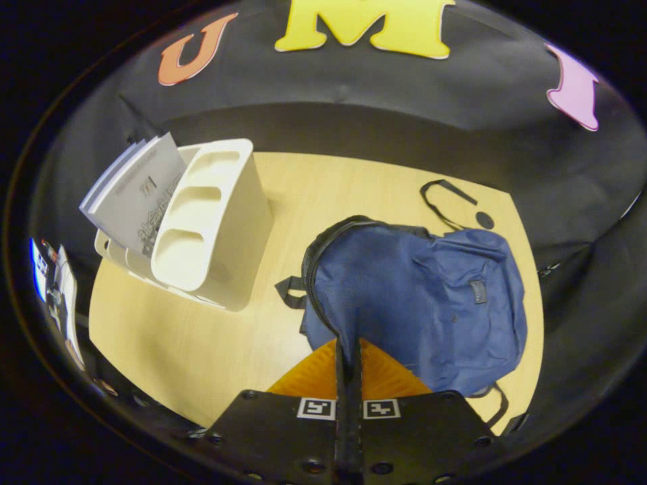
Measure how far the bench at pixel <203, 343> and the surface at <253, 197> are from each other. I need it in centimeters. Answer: It comes to 28.7 centimeters.
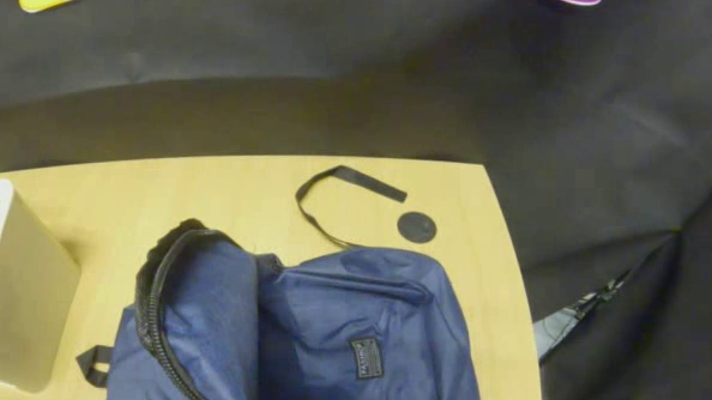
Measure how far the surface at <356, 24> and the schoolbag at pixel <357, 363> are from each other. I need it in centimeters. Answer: It comes to 41.7 centimeters.
